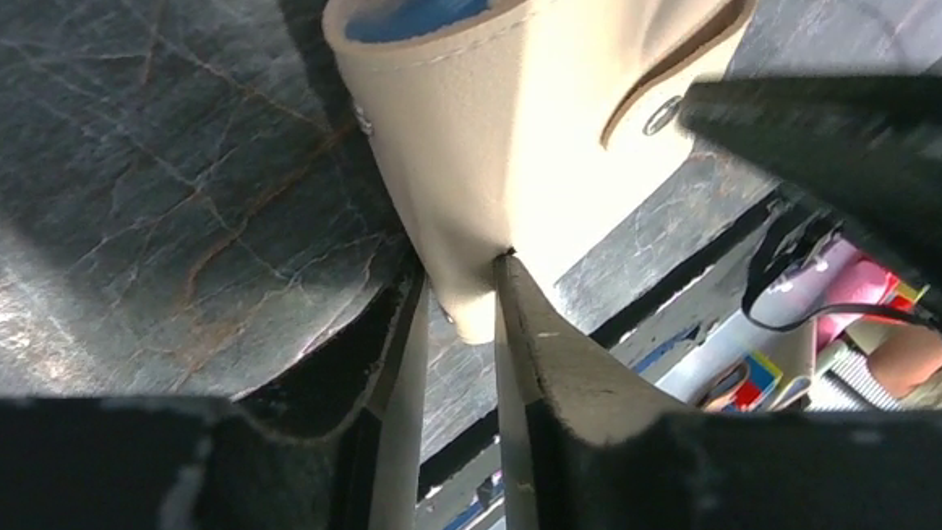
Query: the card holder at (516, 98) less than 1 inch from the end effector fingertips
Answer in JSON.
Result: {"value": false}
